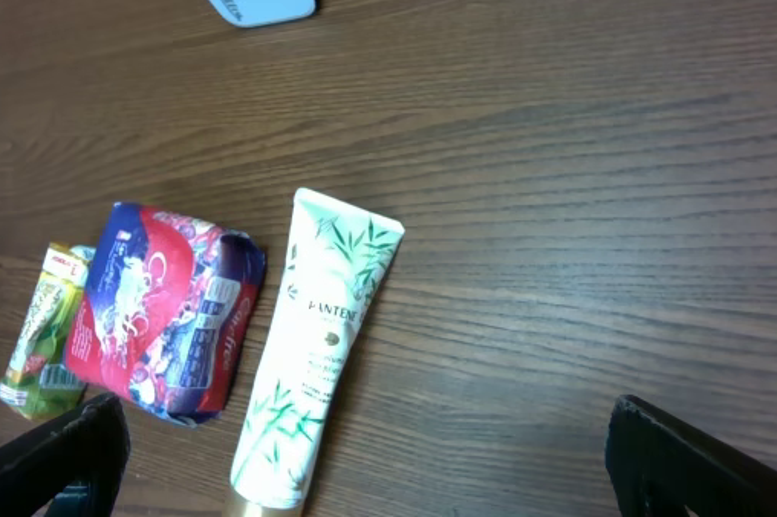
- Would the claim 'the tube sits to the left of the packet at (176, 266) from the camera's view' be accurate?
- no
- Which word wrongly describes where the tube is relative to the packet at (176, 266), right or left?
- left
